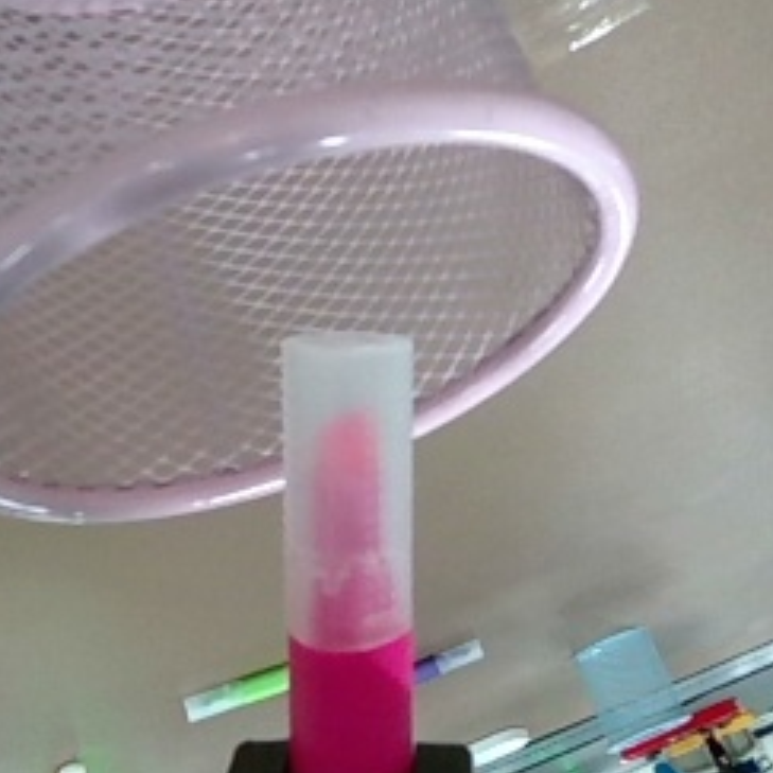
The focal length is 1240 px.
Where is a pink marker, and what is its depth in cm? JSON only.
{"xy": [348, 389], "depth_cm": 14.1}
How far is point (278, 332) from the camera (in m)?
0.188
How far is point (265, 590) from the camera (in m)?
0.604
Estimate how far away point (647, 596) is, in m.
1.080
